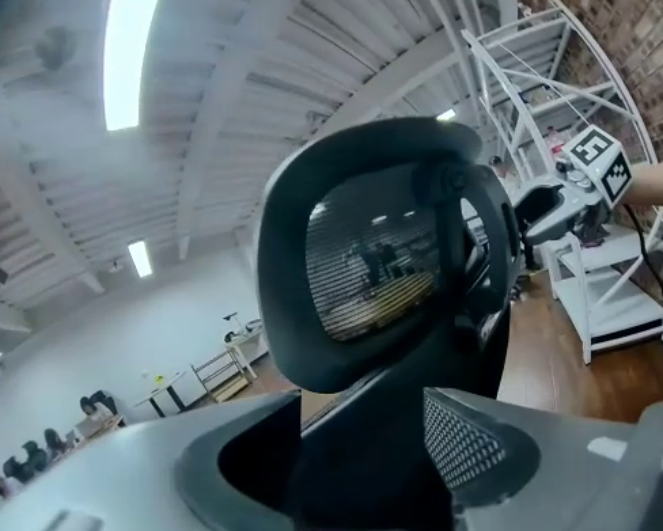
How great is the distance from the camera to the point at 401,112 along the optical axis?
2.77 m

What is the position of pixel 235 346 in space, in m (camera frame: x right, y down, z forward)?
(-1.762, 1.405, 3.425)

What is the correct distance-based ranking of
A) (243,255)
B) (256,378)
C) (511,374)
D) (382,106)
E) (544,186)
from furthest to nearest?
(243,255) > (256,378) > (382,106) > (511,374) > (544,186)

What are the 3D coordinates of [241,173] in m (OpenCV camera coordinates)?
(-1.402, -1.427, 3.047)

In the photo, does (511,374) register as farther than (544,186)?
Yes

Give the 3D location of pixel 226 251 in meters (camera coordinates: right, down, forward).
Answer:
(-2.443, -0.353, 4.678)

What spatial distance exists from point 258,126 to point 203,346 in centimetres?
405.9

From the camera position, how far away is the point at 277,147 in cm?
285.4

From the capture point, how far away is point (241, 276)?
4.76 m

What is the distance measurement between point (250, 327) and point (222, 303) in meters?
1.13

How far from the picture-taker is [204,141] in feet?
6.16

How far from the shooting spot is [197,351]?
3.75m

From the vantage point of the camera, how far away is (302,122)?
2556mm

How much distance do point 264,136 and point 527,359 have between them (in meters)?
3.57

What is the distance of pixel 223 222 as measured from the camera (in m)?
4.23

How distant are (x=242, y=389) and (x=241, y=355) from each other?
631 mm

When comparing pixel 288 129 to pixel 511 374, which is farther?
pixel 288 129

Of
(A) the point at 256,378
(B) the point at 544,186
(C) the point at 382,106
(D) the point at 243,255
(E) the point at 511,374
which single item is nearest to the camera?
(B) the point at 544,186

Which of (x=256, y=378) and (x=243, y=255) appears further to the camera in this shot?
(x=243, y=255)

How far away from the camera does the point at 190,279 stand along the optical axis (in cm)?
406.0

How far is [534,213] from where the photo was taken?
0.22 m

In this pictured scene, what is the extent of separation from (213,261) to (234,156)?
261.5cm

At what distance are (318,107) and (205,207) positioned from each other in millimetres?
2403
